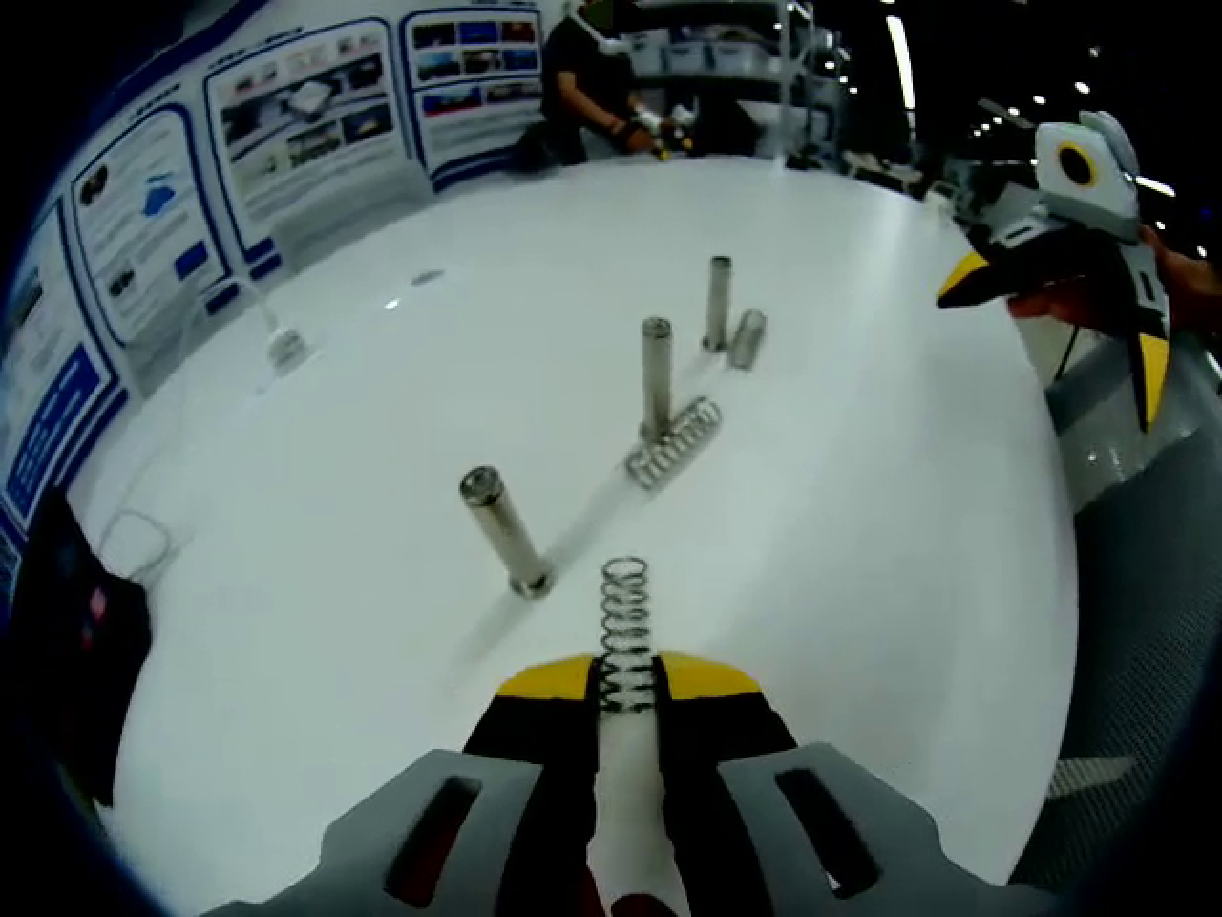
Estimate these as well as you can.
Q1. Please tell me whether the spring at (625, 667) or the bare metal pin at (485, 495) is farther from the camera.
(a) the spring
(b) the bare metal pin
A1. (a) the spring

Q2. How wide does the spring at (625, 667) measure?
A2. 0.016 m.

